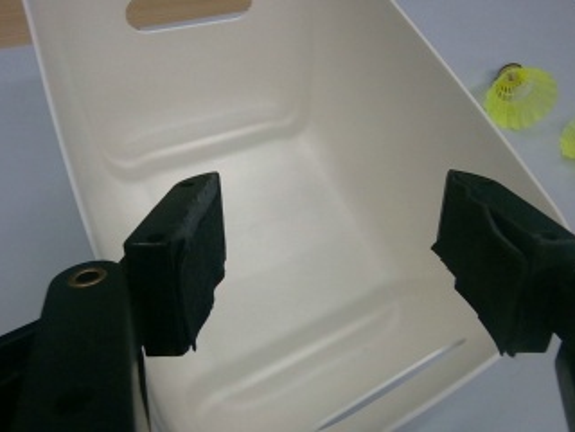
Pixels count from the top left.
width of the yellow shuttlecock at (x=520, y=96)? I need it in mm.
64

i need the depth for the yellow shuttlecock at (x=520, y=96)
I need it in mm.
420

